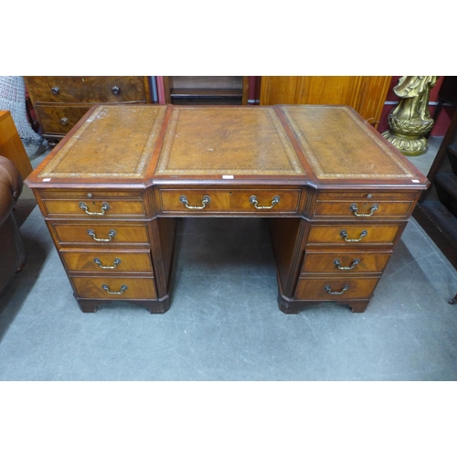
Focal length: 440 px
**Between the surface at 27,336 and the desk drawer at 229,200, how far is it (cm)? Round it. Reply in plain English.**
distance from the desk drawer at 229,200 to the surface at 27,336 is roughly 102cm

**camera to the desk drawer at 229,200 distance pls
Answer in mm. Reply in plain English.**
Seen from the camera, the desk drawer at 229,200 lies at a depth of 1560mm.

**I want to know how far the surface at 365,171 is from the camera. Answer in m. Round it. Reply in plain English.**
The surface at 365,171 lies at roughly 1.56m from the camera.

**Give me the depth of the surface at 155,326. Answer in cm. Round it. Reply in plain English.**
The distance from the camera to the surface at 155,326 is 188cm.

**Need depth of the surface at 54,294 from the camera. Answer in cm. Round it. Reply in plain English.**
The camera sees the surface at 54,294 at a depth of 200cm.

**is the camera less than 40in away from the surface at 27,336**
No.

